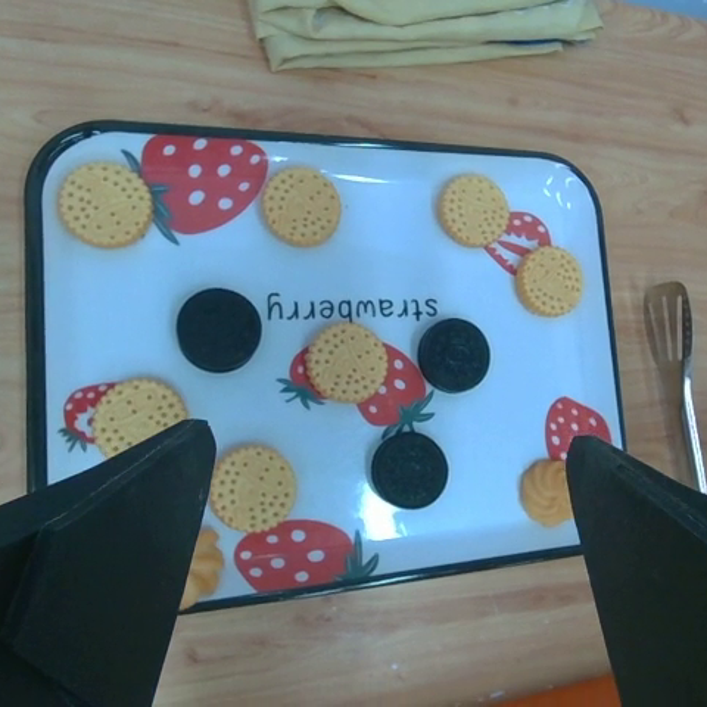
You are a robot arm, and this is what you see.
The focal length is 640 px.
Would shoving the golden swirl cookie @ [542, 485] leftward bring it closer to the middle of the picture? yes
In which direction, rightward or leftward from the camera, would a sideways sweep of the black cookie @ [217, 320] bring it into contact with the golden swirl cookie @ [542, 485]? rightward
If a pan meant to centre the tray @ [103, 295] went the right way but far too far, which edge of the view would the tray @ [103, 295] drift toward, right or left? right
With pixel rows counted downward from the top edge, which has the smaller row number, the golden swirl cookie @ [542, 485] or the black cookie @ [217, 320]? the black cookie
